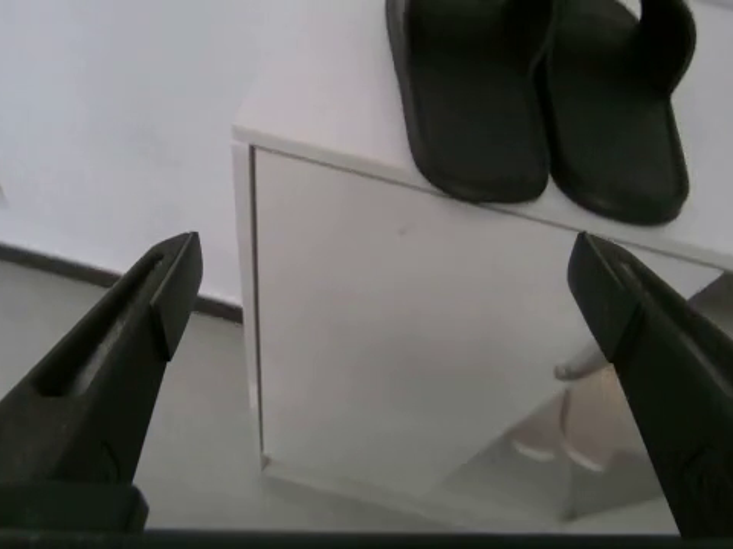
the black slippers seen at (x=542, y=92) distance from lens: 30.3 cm
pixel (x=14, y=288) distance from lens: 101.0 cm
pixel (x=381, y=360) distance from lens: 44.0 cm
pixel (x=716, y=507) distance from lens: 7.9 cm
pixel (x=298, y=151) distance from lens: 26.0 cm
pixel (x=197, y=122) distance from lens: 65.1 cm
